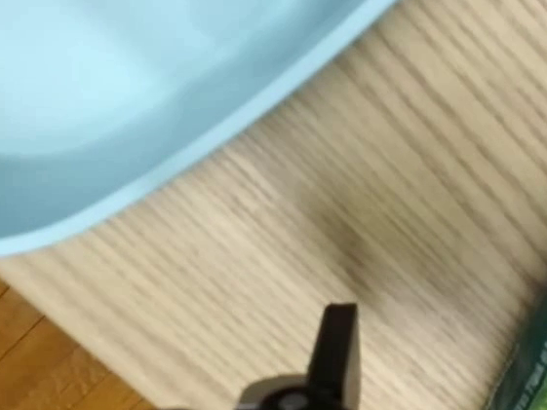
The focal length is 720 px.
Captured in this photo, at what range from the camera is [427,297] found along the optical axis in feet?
0.579

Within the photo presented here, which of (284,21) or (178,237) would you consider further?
(178,237)

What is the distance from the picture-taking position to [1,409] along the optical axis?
1.202 metres

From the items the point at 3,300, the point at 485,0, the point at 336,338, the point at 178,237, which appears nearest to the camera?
the point at 336,338

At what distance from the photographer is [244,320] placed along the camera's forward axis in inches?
7.43

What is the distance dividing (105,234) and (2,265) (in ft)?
0.096

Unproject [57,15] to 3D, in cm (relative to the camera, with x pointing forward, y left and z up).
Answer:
(18.1, 4.8, 4.3)

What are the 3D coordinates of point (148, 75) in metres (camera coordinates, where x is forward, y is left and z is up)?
(0.179, 0.028, 0.030)

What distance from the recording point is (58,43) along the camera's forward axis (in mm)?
183

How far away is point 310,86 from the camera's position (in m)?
0.172

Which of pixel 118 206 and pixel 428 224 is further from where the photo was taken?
pixel 428 224

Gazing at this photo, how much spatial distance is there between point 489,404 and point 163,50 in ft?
0.382

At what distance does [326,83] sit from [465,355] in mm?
77

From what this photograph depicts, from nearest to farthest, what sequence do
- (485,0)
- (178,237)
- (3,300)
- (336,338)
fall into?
(336,338), (485,0), (178,237), (3,300)

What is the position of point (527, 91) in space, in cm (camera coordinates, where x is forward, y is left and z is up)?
(16.1, -5.9, 2.7)

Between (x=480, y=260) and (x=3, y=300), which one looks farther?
(x=3, y=300)

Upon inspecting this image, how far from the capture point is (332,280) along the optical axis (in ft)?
0.595

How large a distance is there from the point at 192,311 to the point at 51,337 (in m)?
1.022

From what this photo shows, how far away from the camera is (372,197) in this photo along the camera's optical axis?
0.572 ft

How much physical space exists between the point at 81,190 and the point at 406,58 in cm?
7.9

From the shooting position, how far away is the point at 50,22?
18.2 cm

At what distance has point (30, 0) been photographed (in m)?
0.182

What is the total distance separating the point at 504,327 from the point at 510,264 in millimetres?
17
